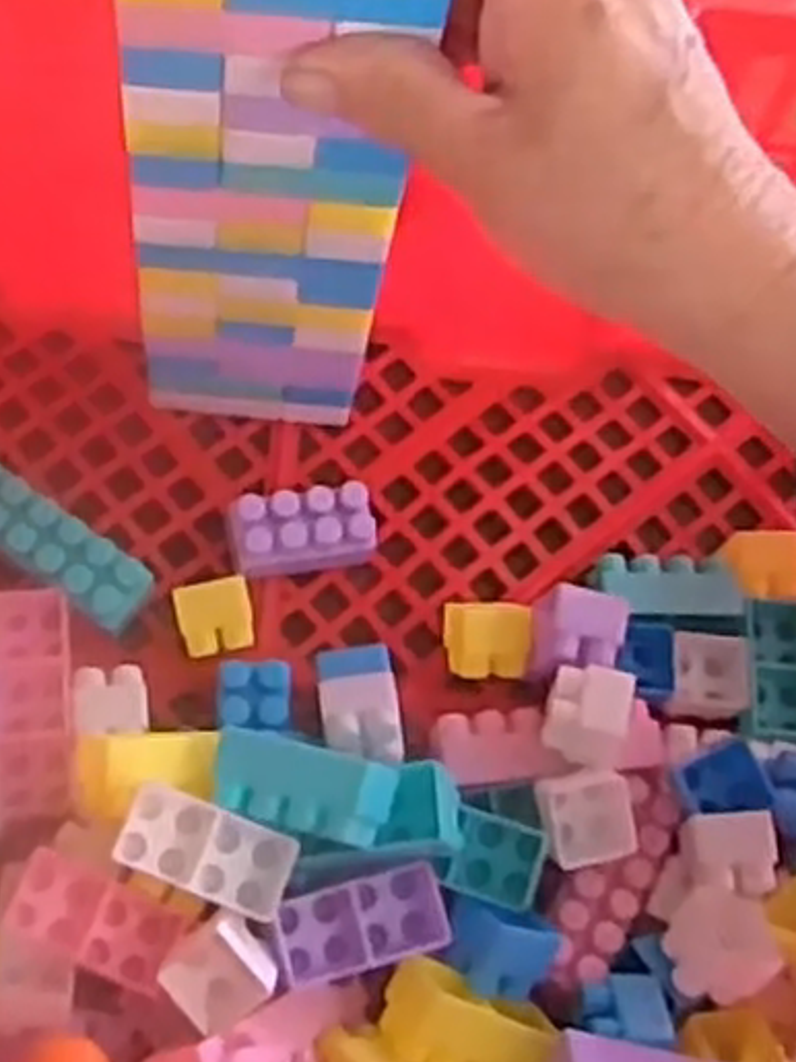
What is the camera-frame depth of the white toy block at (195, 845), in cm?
41.4
